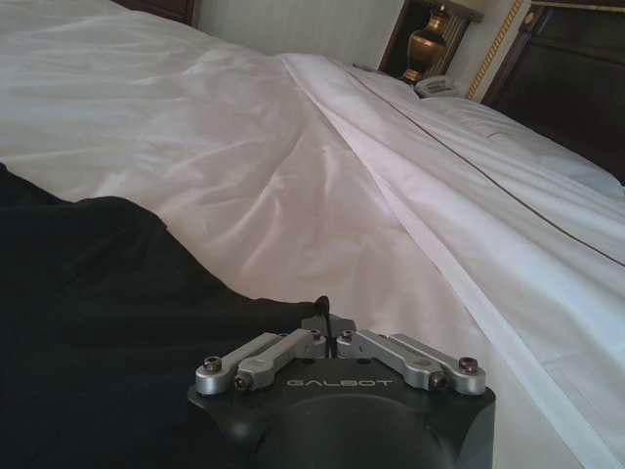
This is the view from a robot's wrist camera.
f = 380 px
Query: Give a pixel on the black cloth, and its distance along the optical axis in centimetres. It may not be in the frame, in which case answer can't see it.
Result: (108, 294), 26.3 centimetres
Query: Give a pixel on a white sheet, and its distance along the optical axis in centimetres. It may not be in the frame, in which case answer can't see it.
Result: (245, 128), 63.6 centimetres
Query: how far away is point (540, 100) from point (493, 89)
Result: 28.6 centimetres.
